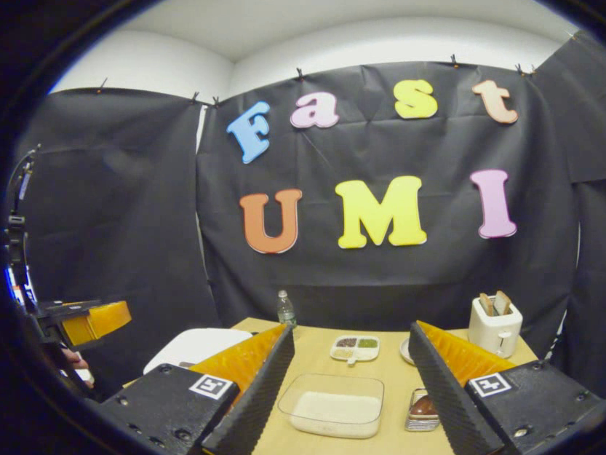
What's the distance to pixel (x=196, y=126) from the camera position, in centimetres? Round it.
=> 112
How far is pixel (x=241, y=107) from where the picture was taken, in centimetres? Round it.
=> 115
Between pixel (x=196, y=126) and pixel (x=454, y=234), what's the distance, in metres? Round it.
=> 1.43
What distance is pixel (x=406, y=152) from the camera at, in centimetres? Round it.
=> 87
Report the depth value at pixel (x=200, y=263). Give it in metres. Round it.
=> 1.12
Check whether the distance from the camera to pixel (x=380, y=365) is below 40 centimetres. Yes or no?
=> No
